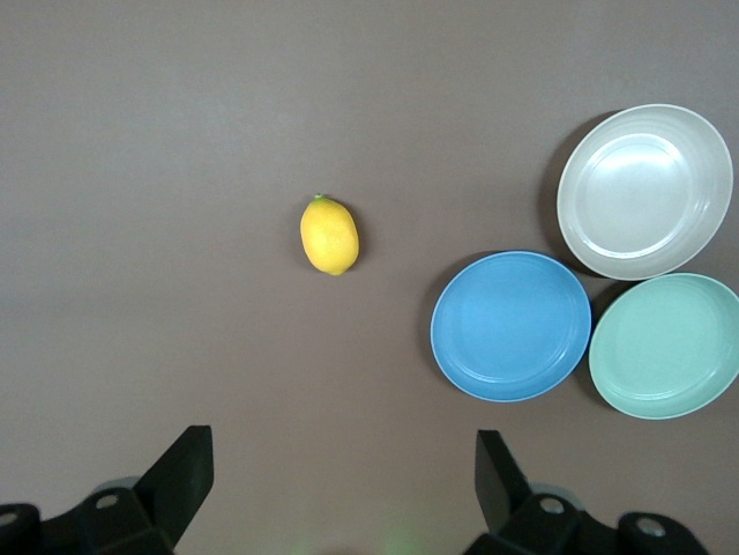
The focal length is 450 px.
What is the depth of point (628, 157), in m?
0.512
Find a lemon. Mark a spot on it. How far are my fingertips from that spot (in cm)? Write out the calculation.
Where the fingertips would meet: pixel (345, 451), depth ≈ 16.4 cm
Lemon: pixel (329, 236), depth ≈ 48.7 cm
Forward = object depth - fingertip depth = 48.7 - 16.4 = 32.3 cm
Right of the fingertips ≈ -3.7 cm
Down from the fingertips ≈ -11.2 cm
Distance = sqrt(forward^2 + right^2 + down^2) = sqrt(32.3^2 + (-3.7)^2 + (-11.2)^2) = 34.4 cm
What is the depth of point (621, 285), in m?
0.562
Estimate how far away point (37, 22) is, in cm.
48.6
